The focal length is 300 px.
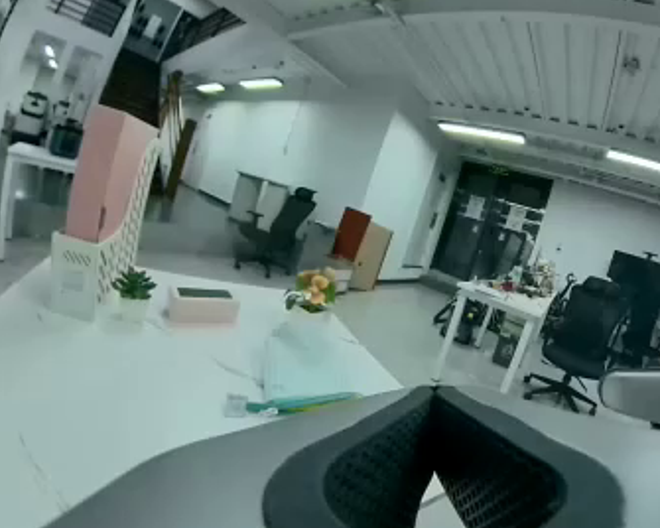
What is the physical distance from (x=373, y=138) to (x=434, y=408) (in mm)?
3947

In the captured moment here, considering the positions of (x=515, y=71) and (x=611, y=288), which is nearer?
(x=611, y=288)

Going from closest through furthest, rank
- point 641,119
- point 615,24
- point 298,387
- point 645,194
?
point 298,387
point 615,24
point 641,119
point 645,194

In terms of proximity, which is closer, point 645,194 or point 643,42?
point 643,42

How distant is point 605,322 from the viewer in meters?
1.673

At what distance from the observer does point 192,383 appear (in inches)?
16.71

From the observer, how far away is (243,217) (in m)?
4.145

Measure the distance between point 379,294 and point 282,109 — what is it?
3.272 metres

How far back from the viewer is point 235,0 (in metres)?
2.594

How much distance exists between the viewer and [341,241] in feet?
12.340

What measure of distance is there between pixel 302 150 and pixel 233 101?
7.527ft

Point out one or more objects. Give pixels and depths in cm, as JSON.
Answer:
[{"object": "pouch", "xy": [308, 369], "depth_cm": 49.6}]

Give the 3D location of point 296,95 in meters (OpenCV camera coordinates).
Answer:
(-0.648, -2.610, 4.426)

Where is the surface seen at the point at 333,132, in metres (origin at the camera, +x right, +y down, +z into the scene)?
(-0.013, -1.813, 4.000)

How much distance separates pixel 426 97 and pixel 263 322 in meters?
4.206

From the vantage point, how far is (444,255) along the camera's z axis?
4.801m

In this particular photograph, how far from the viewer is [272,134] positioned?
464.6 centimetres

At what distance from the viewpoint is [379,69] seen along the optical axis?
3.468m
